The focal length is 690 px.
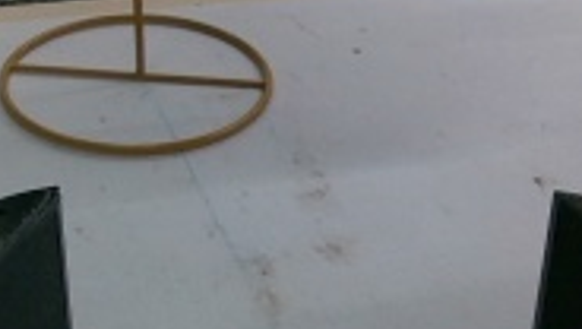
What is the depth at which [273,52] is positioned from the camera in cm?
45.6

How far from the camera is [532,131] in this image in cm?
40.5

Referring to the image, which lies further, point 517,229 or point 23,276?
point 517,229

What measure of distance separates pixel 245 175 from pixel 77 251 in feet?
0.306

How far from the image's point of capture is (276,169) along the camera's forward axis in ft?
1.153

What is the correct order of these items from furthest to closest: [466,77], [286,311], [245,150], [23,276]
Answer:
[466,77], [245,150], [286,311], [23,276]

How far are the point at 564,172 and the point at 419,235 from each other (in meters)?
0.104

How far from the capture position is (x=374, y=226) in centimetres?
32.2

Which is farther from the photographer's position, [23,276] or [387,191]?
[387,191]

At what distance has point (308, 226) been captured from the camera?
1.047 ft

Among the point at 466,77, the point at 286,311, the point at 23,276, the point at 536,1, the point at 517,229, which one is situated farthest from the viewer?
the point at 536,1

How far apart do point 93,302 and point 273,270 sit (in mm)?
76

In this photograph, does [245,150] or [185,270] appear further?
[245,150]

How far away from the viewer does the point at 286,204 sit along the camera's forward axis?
0.330 metres

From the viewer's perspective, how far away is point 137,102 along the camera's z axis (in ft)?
1.280

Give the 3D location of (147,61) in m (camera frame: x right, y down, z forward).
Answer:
(-0.091, -0.064, 0.429)

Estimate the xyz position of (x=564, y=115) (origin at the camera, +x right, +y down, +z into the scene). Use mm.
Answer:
(162, -29, 424)

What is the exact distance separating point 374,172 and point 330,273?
0.263 feet

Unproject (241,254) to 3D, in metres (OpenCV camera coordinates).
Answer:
(-0.022, 0.040, 0.299)

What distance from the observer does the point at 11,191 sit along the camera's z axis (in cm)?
31.7

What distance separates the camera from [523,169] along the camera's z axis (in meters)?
0.373

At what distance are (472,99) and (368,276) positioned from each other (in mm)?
176

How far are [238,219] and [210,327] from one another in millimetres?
65
